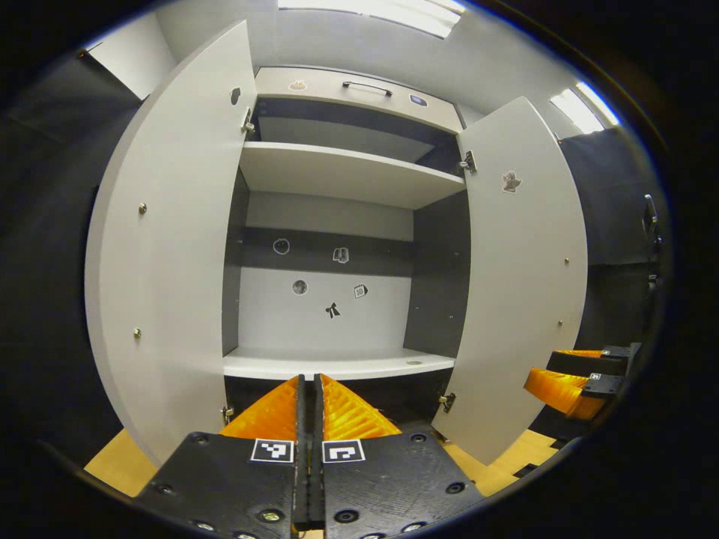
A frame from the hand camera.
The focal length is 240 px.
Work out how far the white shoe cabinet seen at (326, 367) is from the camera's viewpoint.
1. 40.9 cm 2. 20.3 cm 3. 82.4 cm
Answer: 1
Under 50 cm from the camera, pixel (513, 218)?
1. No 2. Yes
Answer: 2
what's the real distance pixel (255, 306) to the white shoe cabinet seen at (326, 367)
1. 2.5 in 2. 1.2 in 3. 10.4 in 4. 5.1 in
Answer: 3
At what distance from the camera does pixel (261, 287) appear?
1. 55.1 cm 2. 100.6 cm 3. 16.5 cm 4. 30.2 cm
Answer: 1
